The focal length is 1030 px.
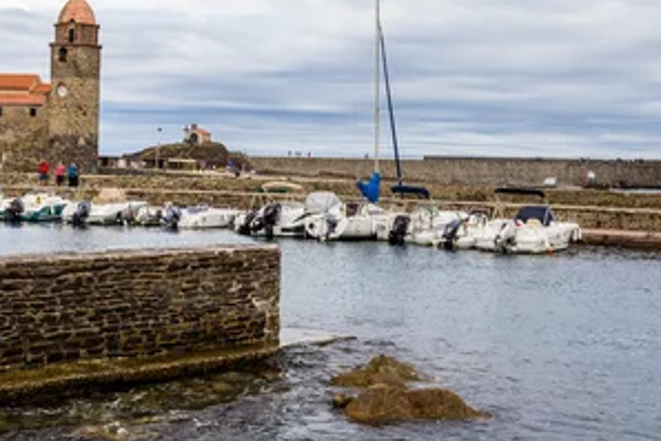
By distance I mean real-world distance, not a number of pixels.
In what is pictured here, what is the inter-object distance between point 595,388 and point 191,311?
6.73m

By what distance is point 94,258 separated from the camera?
15.4 meters

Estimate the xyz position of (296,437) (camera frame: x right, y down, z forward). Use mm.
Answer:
(-448, 2791, 13341)

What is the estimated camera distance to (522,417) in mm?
14874

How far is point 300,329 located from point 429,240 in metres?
25.8

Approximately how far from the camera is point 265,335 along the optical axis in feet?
60.2

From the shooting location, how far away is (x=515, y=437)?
1371cm

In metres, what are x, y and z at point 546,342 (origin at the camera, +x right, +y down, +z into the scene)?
(4.51, 2.54, 21.83)

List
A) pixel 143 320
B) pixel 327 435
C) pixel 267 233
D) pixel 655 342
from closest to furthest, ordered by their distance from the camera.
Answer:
pixel 327 435, pixel 143 320, pixel 655 342, pixel 267 233

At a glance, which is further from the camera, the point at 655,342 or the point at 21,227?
the point at 21,227

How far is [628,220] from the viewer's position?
52.2 metres

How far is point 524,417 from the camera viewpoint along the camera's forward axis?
14.9m

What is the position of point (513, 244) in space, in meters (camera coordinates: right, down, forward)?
(7.83, 1.04, 44.57)

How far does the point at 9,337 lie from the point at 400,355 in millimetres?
7895

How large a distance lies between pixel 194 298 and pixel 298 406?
3109 mm

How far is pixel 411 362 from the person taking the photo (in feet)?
62.3

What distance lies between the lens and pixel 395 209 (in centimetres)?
5846

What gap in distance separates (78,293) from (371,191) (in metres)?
42.4

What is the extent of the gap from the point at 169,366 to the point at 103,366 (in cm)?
115

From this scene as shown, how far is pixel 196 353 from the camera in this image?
1695 centimetres

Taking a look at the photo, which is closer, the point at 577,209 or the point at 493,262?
the point at 493,262

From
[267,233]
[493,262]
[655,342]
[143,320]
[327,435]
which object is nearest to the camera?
[327,435]
